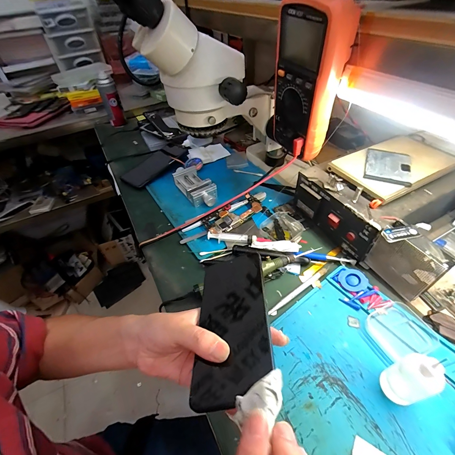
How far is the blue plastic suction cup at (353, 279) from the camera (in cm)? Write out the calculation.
Edge pixels: (337, 280), (368, 280)
True size ≈ 4.6 cm
Apparent size = 368 - 337 = 31 px
Focal length ≈ 250 px
Depth = focal length * true size / apparent size = 250 * 4.6 / 31 = 37.1 cm
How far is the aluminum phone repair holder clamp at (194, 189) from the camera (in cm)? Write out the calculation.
Edge pixels: (180, 167), (213, 206)
True size ≈ 11.0 cm
Apparent size = sqrt((213 - 180)^2 + (206 - 167)^2) = 51 px
Depth = focal length * true size / apparent size = 250 * 11.0 / 51 = 53.9 cm
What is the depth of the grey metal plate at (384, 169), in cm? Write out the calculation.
Edge pixels: (364, 163), (411, 171)
True size ≈ 7.5 cm
Apparent size = sqrt((411 - 364)^2 + (171 - 163)^2) = 48 px
Depth = focal length * true size / apparent size = 250 * 7.5 / 48 = 39.1 cm
